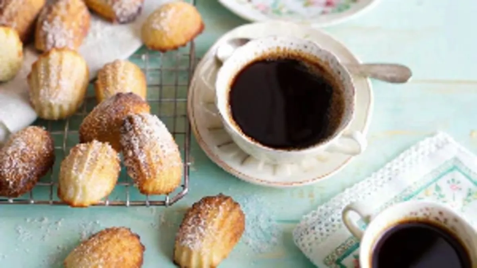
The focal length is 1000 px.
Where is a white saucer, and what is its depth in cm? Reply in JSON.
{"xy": [230, 150], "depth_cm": 69.6}
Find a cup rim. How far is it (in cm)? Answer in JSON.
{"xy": [257, 144], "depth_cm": 66.5}
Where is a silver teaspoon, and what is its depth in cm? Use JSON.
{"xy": [355, 69], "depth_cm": 73.6}
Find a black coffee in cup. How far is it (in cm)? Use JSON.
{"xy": [286, 101], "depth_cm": 69.0}
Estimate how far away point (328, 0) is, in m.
0.798
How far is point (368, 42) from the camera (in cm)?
78.4
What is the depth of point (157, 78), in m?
0.749
